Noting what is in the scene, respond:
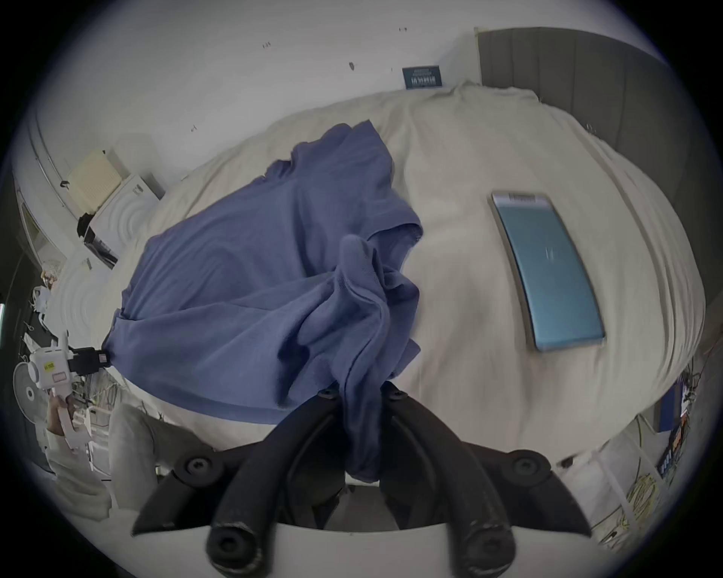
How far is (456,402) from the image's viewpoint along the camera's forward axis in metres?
0.12

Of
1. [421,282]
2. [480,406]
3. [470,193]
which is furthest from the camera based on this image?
[470,193]

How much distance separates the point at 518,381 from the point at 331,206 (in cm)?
23.6

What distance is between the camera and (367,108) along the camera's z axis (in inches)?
18.72

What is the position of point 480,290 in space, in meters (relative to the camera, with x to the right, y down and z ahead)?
(0.089, 0.001, 0.144)

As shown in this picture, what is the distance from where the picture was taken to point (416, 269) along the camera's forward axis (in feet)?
0.55

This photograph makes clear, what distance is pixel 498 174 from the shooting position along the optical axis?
0.654 feet

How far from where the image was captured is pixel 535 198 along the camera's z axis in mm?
164

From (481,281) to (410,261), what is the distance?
6.0 centimetres

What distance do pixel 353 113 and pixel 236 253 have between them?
0.52 m

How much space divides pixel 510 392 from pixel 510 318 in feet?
0.17

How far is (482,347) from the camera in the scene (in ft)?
0.41

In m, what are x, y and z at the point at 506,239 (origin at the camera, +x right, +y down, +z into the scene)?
(0.128, -0.044, 0.158)

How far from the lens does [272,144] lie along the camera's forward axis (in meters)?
0.49

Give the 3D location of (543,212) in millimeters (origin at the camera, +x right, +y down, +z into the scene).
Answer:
(182, -77, 154)

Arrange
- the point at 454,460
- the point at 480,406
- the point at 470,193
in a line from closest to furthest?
the point at 454,460 < the point at 480,406 < the point at 470,193

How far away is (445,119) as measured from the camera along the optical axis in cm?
30.3

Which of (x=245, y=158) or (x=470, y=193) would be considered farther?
(x=245, y=158)

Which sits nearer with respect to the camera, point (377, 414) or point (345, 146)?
point (377, 414)

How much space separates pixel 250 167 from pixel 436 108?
456 mm

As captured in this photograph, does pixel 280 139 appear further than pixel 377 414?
Yes

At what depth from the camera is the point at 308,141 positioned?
1.324ft

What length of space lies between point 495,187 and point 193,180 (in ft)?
3.63
